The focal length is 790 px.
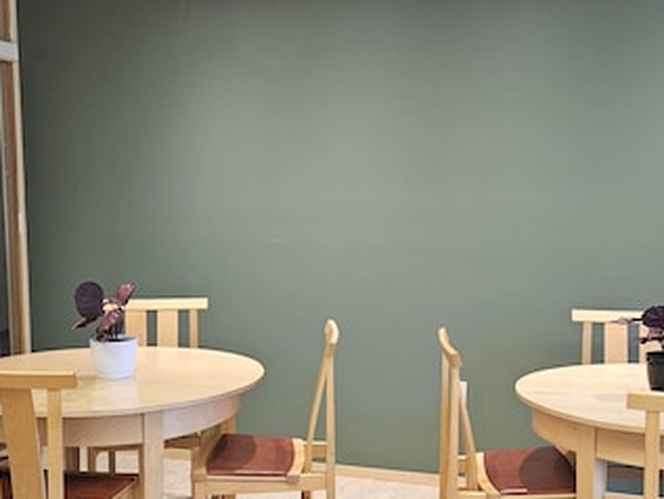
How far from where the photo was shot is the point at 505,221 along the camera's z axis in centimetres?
368

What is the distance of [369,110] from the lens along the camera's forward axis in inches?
154

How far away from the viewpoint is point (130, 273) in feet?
14.6

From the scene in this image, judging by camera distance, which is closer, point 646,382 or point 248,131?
point 646,382

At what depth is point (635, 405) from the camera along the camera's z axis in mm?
1802

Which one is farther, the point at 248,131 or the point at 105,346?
the point at 248,131

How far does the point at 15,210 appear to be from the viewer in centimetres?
460

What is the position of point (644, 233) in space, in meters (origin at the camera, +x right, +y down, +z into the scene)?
(1.40, -0.07, 3.46)

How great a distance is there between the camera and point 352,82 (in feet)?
12.9

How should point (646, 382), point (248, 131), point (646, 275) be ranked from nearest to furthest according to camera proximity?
1. point (646, 382)
2. point (646, 275)
3. point (248, 131)

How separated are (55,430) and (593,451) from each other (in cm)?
152

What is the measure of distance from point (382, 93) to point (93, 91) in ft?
5.42

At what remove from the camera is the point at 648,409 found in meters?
1.79

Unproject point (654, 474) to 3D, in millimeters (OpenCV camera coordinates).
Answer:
(766, 534, 1811)

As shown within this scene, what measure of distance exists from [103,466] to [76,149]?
1.73 m

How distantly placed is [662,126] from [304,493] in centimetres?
219

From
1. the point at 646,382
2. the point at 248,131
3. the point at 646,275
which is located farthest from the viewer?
the point at 248,131

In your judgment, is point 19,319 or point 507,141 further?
point 19,319

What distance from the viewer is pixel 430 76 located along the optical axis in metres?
3.78

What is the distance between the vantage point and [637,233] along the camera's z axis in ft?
11.4

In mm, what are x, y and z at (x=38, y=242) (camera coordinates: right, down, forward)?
(-1657, -36, 4621)

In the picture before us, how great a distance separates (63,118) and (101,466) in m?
1.91

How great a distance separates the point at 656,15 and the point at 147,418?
8.81 feet
